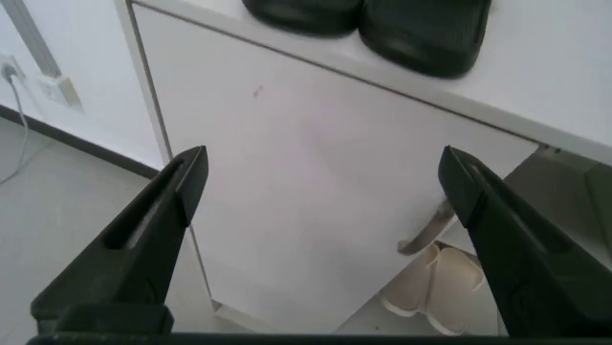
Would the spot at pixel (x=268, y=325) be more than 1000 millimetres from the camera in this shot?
nope

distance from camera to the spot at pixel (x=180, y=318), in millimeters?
712 millimetres

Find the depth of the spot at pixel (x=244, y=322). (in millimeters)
730 millimetres

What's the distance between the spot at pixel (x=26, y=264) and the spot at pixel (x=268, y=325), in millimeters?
597 millimetres

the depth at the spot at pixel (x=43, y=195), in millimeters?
848 millimetres

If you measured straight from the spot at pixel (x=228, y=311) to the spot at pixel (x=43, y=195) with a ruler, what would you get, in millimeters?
601 millimetres

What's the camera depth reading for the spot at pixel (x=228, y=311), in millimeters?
742 millimetres

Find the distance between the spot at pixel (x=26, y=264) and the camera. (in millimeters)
746 millimetres

